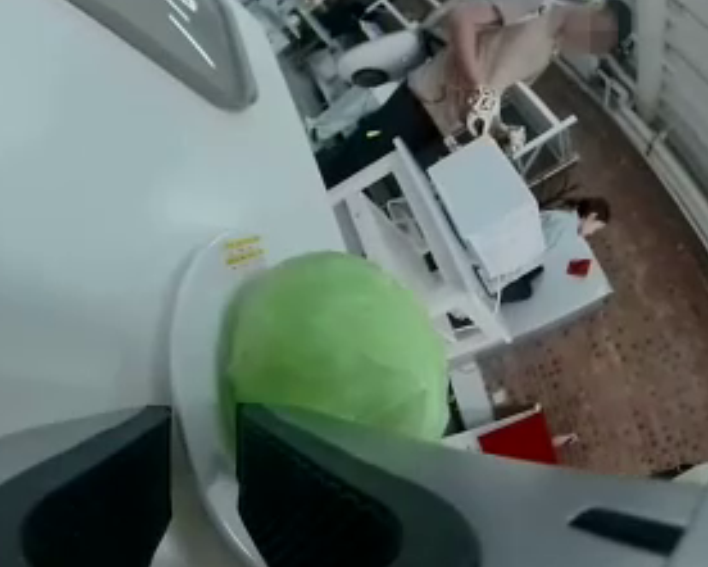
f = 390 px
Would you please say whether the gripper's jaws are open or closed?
The gripper's jaws are open.

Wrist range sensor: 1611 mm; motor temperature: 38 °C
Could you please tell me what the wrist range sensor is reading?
The wrist range sensor is reading 1611 mm.

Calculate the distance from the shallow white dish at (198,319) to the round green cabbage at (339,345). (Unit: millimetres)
48 millimeters

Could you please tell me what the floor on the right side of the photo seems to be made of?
The floor seems to be made of reddish-brown brick or tile.

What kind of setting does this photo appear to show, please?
An indoor workspace or lab

